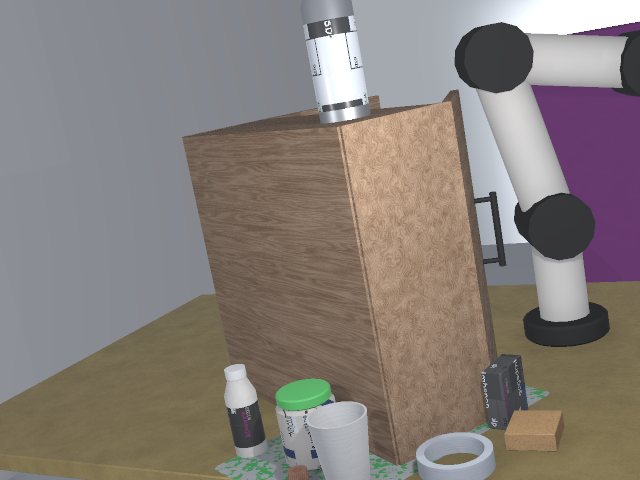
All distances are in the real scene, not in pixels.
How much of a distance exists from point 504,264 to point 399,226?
1.078 ft

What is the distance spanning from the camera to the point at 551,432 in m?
1.055

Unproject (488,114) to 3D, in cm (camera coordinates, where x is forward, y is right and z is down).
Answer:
(135.7, 27.3, -20.3)

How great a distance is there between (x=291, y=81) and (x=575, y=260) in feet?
14.398

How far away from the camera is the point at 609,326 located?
4.643ft

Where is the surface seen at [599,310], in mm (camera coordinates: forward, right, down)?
(1422, 474, 120)

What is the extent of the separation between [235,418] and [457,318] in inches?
13.51

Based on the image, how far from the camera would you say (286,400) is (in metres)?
1.104

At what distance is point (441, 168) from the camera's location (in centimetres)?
108.8

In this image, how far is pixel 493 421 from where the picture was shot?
3.741 ft

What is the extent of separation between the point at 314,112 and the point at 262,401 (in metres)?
0.523

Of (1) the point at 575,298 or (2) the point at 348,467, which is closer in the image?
(2) the point at 348,467

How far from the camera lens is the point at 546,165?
1348 mm

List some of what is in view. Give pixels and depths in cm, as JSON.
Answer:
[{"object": "jar", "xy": [295, 417], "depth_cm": 109.8}, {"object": "box", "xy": [534, 430], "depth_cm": 106.8}]

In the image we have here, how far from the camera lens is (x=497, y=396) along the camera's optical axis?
1.126 m

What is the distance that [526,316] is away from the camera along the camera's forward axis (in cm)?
145.9

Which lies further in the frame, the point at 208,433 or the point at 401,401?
the point at 208,433

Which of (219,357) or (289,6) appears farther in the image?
(289,6)
